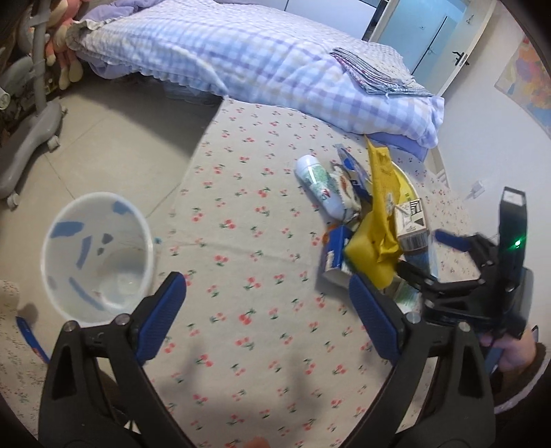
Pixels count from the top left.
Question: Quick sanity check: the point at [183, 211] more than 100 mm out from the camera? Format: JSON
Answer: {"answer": true}

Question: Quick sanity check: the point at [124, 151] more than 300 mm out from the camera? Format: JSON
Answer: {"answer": true}

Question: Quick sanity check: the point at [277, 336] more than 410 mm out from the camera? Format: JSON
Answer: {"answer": false}

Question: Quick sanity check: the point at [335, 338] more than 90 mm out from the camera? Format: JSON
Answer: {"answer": true}

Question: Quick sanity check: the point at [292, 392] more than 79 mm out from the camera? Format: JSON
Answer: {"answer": true}

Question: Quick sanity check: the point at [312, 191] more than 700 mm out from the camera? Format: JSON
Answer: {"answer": false}

